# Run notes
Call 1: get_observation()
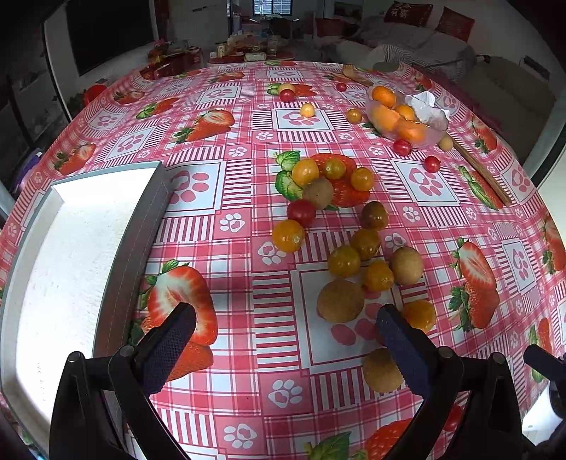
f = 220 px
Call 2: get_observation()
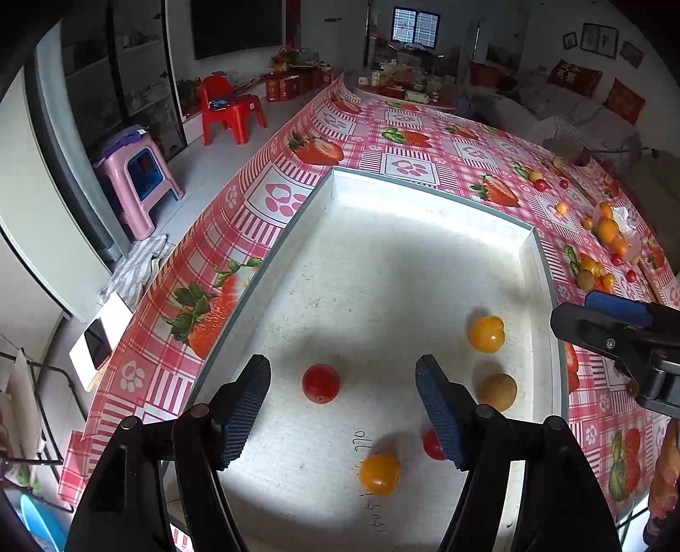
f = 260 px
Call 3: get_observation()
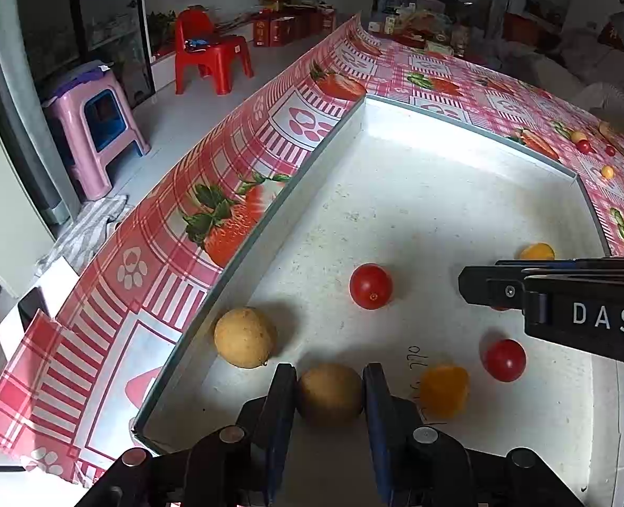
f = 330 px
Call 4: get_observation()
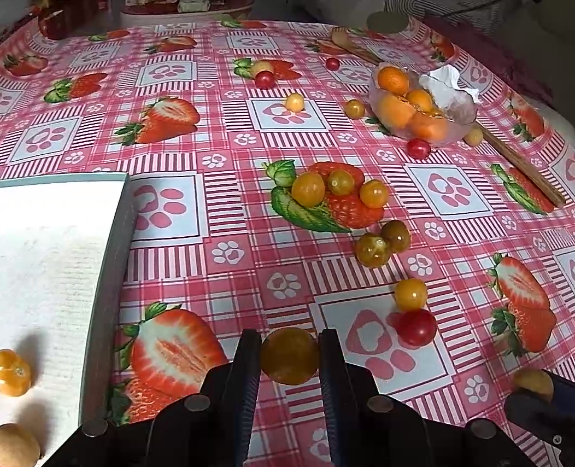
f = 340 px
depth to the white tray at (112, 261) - 15.9 cm.
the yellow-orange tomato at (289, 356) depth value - 10.4 cm.
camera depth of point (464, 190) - 28.9 cm.
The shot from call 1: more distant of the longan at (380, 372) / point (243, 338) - Point (243, 338).
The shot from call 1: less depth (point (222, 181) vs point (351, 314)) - Point (351, 314).
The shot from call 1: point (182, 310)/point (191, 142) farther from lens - Point (191, 142).
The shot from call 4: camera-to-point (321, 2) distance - 190.9 cm.
